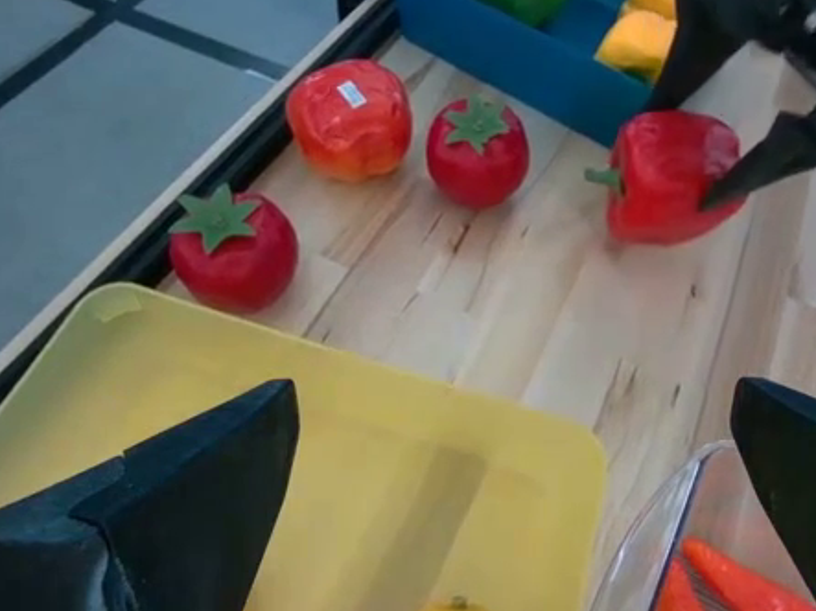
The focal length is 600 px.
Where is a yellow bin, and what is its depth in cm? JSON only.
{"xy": [444, 503], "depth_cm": 30.9}
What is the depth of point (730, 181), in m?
0.31
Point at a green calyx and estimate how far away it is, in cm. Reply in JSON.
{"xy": [216, 216], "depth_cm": 31.3}
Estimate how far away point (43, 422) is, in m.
0.28
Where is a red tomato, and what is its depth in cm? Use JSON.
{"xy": [477, 142], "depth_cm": 36.1}
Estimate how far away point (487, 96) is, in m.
0.47
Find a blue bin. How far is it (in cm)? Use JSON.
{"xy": [535, 61], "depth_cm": 42.8}
